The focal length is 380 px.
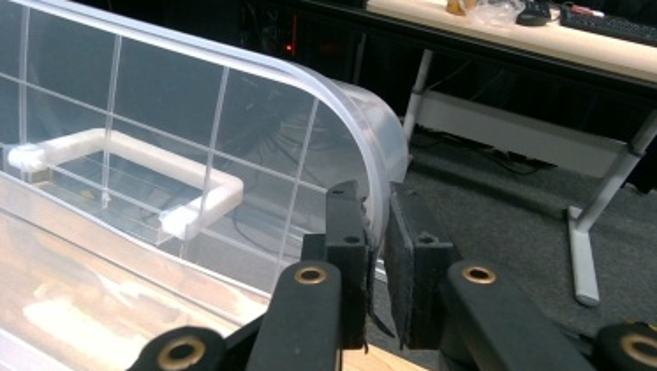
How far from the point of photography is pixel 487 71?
4.842 ft

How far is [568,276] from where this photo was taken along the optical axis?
1.263 meters

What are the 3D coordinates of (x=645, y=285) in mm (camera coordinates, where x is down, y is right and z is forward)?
(343, 1083, 1261)

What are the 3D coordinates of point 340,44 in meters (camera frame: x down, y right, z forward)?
(-0.606, 0.054, 1.644)

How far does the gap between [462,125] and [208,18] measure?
1.014 meters

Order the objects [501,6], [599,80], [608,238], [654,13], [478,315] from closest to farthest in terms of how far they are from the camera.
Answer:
[478,315]
[599,80]
[501,6]
[654,13]
[608,238]

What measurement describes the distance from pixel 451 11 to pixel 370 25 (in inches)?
9.07

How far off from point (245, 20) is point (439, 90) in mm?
796

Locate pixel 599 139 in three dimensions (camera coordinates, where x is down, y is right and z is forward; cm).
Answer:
(-15.4, 91.5, 125.3)

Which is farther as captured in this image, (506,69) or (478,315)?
(506,69)

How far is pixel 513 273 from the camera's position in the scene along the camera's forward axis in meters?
1.256

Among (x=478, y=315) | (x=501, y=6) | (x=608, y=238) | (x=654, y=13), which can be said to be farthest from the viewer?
(x=608, y=238)

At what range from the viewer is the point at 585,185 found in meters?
1.686

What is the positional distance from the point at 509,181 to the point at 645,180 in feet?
2.047

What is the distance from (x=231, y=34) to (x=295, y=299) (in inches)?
58.64

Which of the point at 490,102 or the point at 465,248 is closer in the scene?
the point at 465,248

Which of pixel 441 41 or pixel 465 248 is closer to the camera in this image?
pixel 441 41

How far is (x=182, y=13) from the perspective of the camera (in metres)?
1.429

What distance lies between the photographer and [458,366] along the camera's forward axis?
0.237ft

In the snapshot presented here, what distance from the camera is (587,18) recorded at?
101.7 centimetres

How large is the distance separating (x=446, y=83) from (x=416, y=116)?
0.197m

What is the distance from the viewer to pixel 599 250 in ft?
4.515

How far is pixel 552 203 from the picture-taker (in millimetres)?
1569
